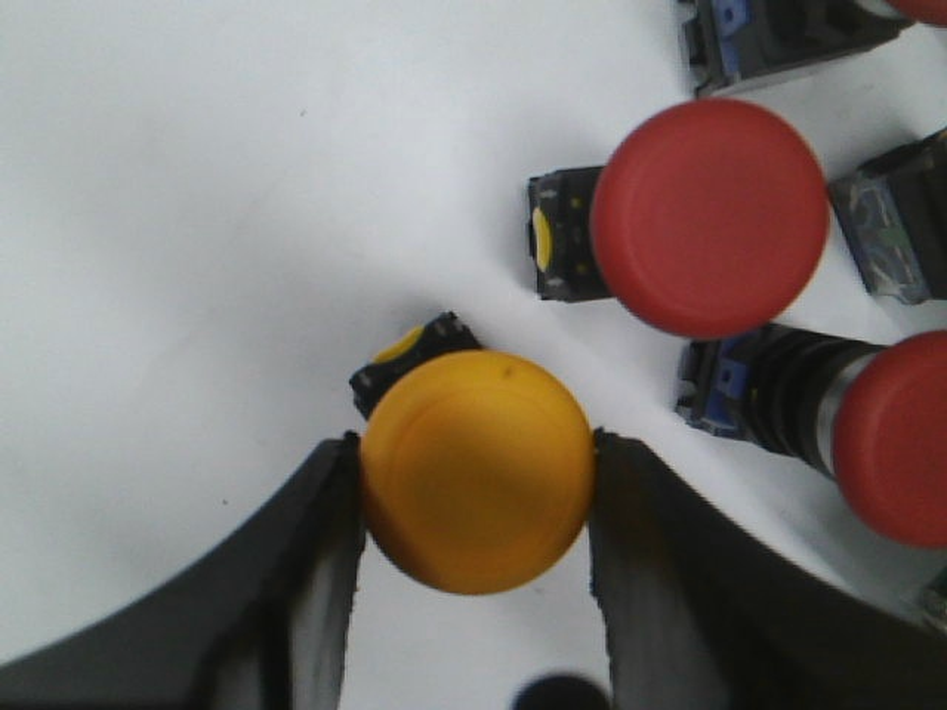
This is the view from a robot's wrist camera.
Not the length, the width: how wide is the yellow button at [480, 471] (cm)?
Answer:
I'd put it at 3.7 cm.
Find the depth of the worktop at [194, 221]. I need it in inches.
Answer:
I'd say 7.0 in.
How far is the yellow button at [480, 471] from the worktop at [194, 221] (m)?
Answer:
Somewhere around 0.107 m.
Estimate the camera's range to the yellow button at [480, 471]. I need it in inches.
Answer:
4.5 in, roughly.
